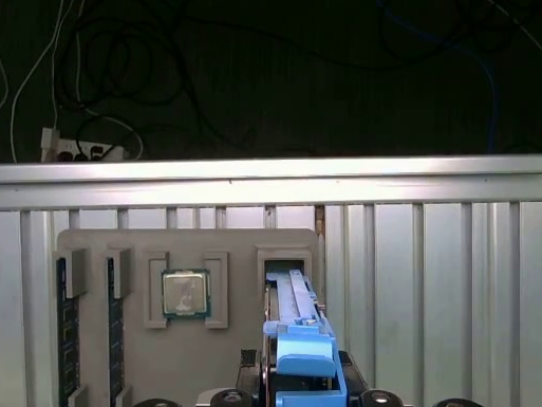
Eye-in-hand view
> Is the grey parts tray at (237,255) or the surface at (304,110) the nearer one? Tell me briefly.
The grey parts tray at (237,255) is closer to the camera.
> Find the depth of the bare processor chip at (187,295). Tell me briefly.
Roughly 31.8 cm.
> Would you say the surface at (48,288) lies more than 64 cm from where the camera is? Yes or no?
no
